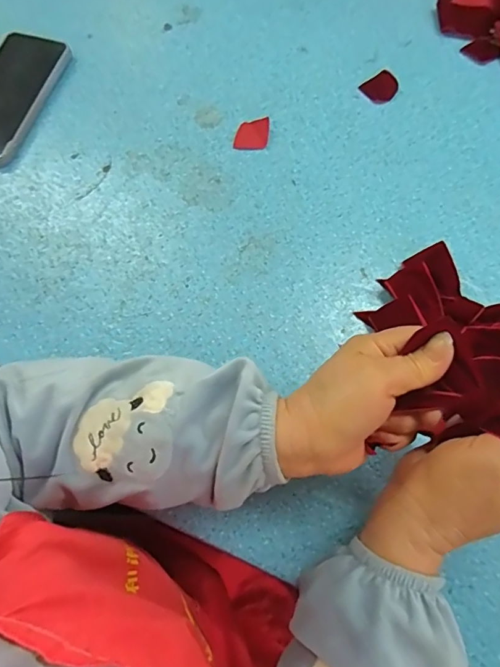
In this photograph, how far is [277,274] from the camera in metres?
0.409

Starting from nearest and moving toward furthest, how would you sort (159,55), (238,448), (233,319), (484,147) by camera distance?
(238,448), (233,319), (484,147), (159,55)

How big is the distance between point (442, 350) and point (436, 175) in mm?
248

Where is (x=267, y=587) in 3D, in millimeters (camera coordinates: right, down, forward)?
(18, 257, 457)

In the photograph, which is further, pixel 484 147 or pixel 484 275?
pixel 484 147

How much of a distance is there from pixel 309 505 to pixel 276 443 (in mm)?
104

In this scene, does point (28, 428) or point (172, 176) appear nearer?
point (28, 428)

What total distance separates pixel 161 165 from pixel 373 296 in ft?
0.818

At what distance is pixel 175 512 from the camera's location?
1.137 ft

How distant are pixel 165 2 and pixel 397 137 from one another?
324 millimetres

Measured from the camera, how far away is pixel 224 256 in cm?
41.6

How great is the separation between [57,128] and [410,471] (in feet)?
1.554

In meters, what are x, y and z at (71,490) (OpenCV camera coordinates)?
(-0.109, 0.096, 0.280)

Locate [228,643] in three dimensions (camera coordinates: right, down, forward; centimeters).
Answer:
(-2.0, 28.3, 41.7)

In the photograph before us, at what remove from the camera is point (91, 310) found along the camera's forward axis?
0.405 meters

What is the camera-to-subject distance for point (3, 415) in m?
0.283

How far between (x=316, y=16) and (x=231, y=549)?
1.851 feet

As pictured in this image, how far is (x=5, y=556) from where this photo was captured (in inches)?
9.13

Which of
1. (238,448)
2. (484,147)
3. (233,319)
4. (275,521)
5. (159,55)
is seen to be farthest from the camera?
(159,55)

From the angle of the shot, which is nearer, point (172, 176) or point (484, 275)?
point (484, 275)

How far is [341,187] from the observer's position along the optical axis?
437 mm

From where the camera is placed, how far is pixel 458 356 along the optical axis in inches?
10.40

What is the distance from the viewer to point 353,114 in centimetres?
46.4
